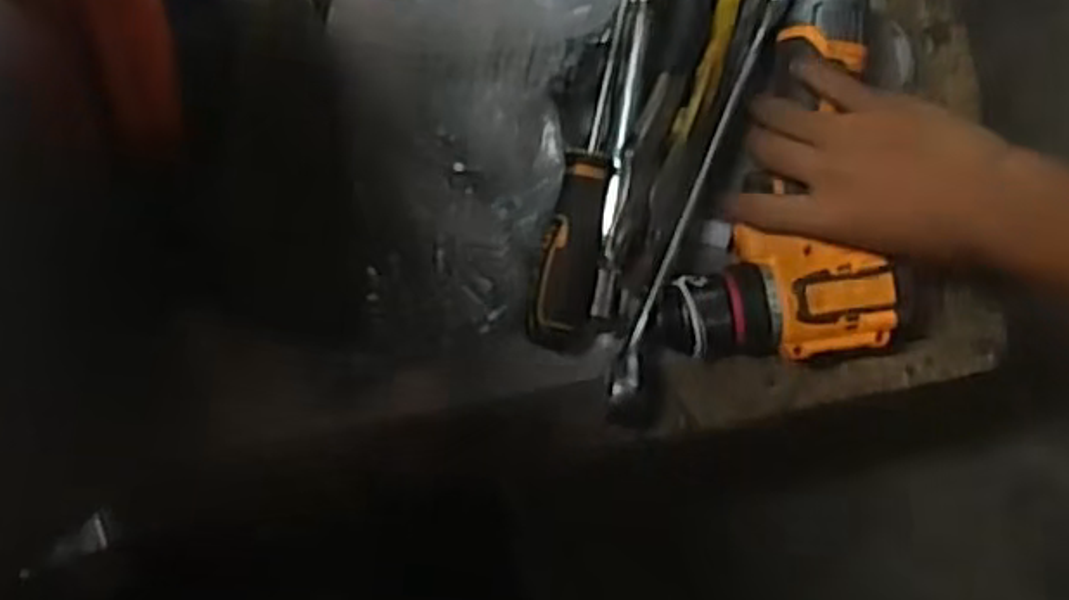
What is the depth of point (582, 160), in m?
0.575
